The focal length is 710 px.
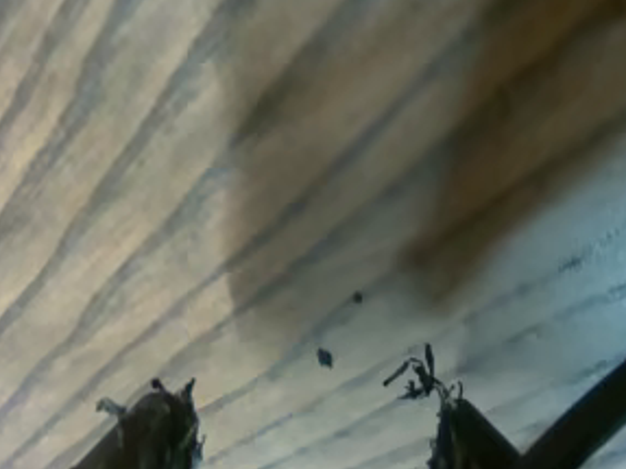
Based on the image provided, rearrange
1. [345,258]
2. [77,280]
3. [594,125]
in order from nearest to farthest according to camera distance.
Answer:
[594,125] < [345,258] < [77,280]

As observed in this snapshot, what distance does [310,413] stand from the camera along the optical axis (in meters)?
0.131

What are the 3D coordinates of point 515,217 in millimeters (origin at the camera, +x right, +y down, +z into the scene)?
(26, -2, 91)

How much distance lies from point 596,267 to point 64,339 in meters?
0.099

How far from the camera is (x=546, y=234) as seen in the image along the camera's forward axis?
3.57 inches

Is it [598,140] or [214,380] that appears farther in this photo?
[214,380]

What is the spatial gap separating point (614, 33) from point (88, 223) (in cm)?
8.3

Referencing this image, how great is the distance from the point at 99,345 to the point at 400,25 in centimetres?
9.0

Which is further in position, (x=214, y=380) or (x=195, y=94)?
(x=214, y=380)

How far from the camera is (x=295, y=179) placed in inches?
3.84

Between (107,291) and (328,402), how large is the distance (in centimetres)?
4.3

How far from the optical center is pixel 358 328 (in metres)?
0.112

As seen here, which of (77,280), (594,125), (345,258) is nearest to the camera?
(594,125)

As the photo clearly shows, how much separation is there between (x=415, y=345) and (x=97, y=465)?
54 mm

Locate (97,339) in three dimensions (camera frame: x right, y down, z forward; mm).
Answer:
(-41, 20, 137)

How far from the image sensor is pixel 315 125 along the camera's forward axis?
0.091 metres

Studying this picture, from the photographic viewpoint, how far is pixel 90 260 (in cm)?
12.2

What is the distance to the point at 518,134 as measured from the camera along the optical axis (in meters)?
0.083

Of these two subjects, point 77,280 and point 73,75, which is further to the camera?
point 77,280

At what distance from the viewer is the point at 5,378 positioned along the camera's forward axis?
0.157 metres

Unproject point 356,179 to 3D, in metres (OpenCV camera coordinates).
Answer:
(0.006, -0.007, 0.094)

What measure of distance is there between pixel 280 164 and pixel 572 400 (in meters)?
0.057

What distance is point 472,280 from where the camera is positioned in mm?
100
